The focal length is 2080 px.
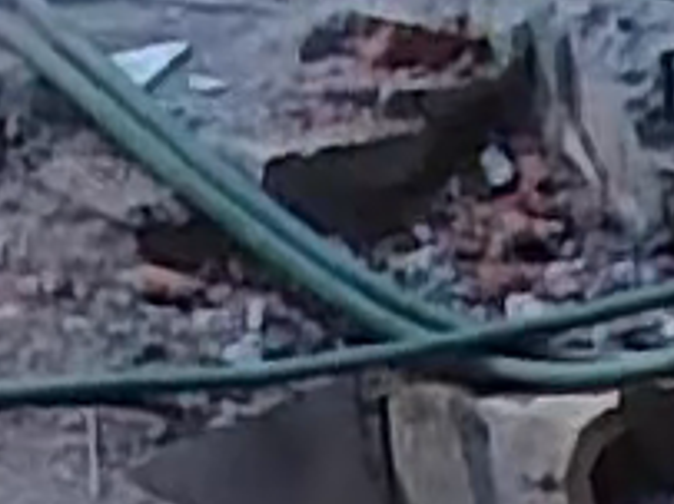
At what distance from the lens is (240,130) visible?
1532mm

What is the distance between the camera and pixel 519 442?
4.554 ft

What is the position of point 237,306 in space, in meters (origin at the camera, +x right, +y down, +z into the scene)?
(-0.067, 0.037, 1.422)

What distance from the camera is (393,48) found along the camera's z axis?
1.62 metres

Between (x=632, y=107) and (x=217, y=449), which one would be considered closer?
(x=217, y=449)

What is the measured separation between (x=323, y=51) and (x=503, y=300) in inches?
10.32

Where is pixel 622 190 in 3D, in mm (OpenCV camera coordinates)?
(222, -48, 1611)

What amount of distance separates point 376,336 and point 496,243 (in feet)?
0.54

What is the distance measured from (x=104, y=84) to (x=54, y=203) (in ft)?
0.37

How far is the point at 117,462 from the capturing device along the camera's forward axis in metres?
1.27

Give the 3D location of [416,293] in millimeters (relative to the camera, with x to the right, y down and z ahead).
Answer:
(56, 29, 1470)

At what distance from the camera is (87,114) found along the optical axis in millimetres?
1512

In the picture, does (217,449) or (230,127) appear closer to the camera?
(217,449)

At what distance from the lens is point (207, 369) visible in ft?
4.46

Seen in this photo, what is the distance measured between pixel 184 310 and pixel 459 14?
1.299 feet

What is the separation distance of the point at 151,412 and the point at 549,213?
40.7 cm

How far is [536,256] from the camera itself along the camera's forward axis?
1.55m

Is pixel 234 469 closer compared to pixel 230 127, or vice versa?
pixel 234 469

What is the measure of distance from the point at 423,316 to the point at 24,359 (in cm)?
27.7

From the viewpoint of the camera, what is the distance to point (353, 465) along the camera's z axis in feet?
4.54

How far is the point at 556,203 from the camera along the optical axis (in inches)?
62.59
